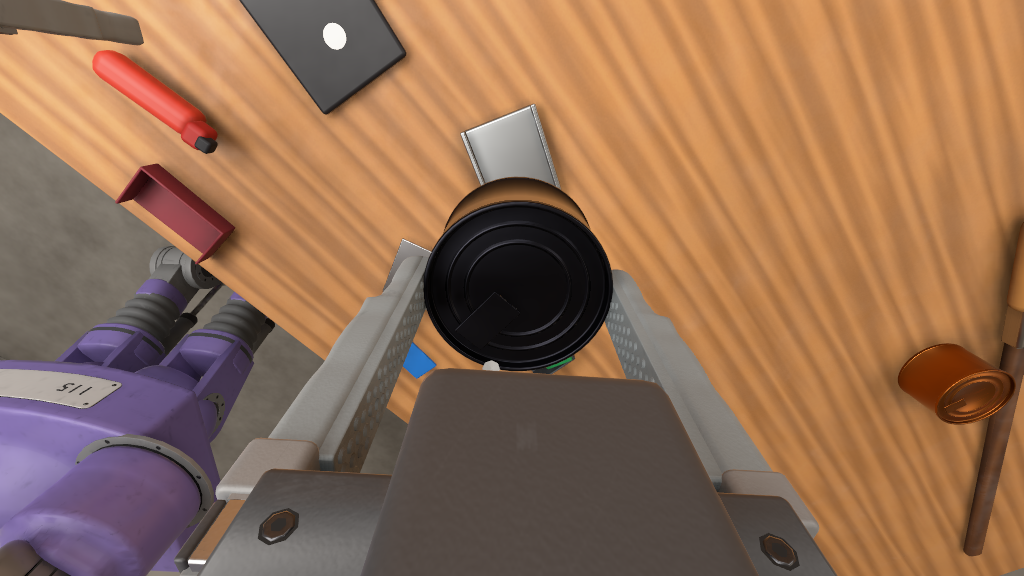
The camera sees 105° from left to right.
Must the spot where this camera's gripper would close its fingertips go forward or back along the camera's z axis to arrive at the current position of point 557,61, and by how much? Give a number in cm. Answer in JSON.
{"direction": "forward", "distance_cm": 23.2}

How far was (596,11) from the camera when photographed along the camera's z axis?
38.2 centimetres

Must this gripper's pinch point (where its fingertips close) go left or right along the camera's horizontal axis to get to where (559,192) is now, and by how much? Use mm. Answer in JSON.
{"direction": "right", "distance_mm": 18}

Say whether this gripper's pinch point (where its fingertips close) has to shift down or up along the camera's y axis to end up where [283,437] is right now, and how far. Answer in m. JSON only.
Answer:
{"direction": "down", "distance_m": 0.032}

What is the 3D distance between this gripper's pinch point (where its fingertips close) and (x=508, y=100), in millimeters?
315

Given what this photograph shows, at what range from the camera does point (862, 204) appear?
464mm

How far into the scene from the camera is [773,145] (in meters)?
0.44

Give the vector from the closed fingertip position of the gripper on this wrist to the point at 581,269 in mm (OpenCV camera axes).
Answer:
(24, -4, -19)

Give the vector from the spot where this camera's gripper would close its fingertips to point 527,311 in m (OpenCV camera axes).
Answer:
(0.004, 0.012, -0.011)

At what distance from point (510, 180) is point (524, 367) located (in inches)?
3.14

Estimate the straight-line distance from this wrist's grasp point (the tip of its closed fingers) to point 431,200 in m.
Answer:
0.33

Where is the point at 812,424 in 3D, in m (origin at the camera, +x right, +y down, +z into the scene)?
(0.466, 0.212, 0.617)

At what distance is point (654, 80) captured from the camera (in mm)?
408

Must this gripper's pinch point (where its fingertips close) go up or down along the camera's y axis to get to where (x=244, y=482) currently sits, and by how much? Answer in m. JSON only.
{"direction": "down", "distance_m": 0.035}

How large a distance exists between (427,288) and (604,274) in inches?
2.63

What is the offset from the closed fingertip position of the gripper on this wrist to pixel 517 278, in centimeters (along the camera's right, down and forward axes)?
(0.0, -0.1, -1.8)

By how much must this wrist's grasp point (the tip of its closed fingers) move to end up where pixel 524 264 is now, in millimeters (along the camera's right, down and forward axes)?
(3, -6, -20)

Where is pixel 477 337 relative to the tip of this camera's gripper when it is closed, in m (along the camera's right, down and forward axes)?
(-0.016, 0.023, -0.008)

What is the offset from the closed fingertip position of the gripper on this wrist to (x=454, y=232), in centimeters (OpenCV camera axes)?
(-2.3, -1.7, -2.6)

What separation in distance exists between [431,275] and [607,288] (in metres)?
0.07
